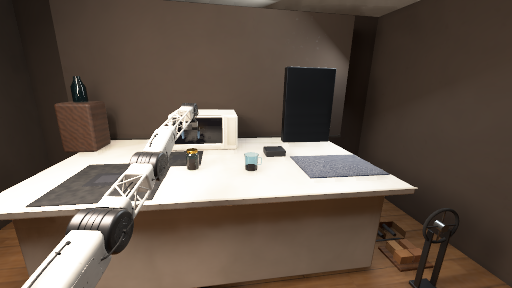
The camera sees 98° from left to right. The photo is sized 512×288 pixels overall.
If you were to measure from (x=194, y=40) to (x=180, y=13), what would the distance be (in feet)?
0.910

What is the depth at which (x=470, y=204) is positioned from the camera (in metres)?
2.015

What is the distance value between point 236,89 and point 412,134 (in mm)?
2103

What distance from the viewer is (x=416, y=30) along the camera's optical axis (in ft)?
8.282

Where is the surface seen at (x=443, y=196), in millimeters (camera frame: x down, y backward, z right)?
(528, -2258, 1885)

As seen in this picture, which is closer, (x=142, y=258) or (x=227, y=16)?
(x=142, y=258)

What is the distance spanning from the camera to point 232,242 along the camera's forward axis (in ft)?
5.198

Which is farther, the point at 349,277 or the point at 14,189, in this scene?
the point at 349,277

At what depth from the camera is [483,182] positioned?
191.2 cm

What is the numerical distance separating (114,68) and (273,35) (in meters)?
1.716

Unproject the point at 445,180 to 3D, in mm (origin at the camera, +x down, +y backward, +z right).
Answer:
(363, -2234, 1886)

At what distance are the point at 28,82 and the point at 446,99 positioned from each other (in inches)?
179.59

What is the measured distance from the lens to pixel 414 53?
2.556 meters

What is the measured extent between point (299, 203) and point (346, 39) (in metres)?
2.083

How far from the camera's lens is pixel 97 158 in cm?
185.2

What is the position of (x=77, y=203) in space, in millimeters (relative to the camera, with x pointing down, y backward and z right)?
(308, -1161, -923)

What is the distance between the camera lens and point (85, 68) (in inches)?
89.72

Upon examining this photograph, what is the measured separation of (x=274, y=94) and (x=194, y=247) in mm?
1828

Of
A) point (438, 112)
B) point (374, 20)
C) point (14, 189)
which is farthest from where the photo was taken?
point (374, 20)

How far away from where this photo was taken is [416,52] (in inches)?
99.61

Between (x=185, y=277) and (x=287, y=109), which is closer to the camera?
(x=185, y=277)

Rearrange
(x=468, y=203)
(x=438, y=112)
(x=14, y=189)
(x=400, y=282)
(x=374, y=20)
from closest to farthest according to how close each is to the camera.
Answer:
(x=14, y=189), (x=400, y=282), (x=468, y=203), (x=438, y=112), (x=374, y=20)

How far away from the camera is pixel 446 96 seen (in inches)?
86.92
